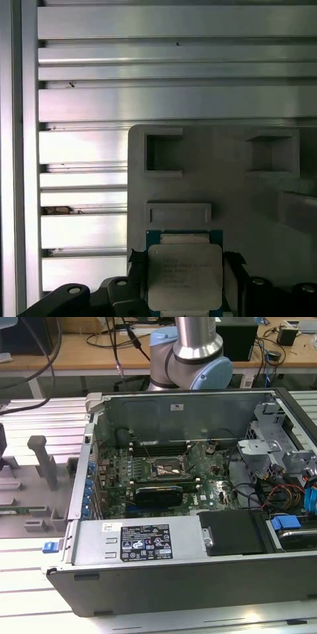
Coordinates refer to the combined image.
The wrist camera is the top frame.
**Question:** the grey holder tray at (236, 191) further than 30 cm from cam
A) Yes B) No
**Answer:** B

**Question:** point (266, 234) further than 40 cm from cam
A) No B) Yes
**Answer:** A

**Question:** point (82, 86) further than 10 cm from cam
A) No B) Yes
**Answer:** B

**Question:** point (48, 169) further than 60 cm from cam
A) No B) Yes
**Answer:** A

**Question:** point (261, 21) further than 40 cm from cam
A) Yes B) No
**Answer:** B

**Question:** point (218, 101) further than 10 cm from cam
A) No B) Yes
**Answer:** B

